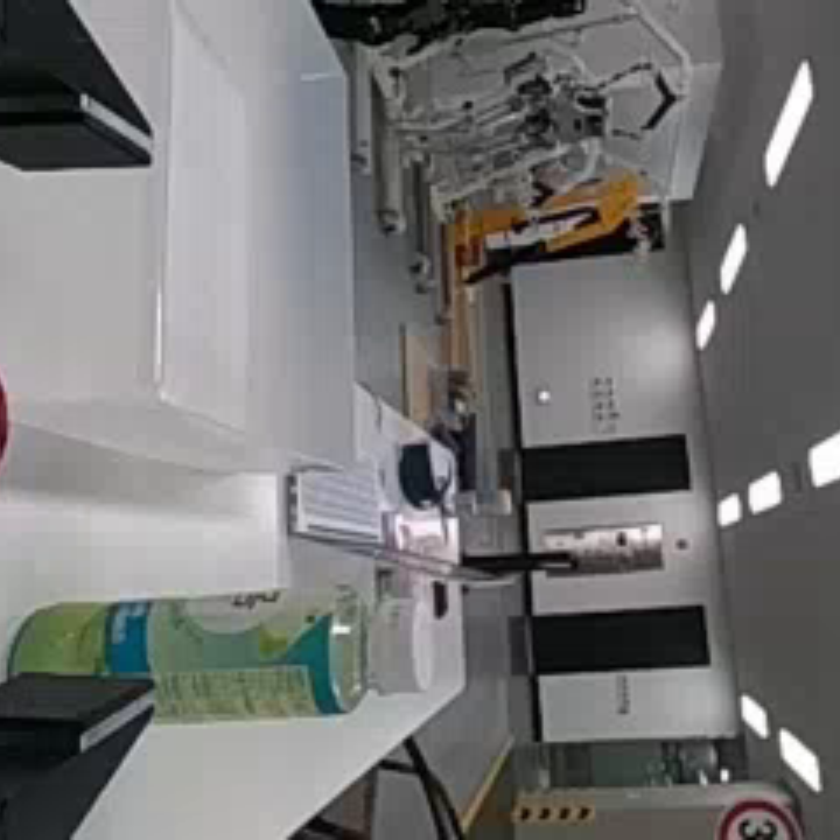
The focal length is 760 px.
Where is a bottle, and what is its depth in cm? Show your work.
Position in the image: (264, 656)
Edge pixels: (219, 598), (225, 717)
Apparent size = sqrt((225 - 219)^2 + (717 - 598)^2) = 119 px
Real size ≈ 5.0 cm
Distance = focal length * real size / apparent size = 760 * 5.0 / 119 = 31.9 cm
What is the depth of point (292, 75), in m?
0.61
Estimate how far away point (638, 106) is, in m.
4.29
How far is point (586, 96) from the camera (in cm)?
385.9
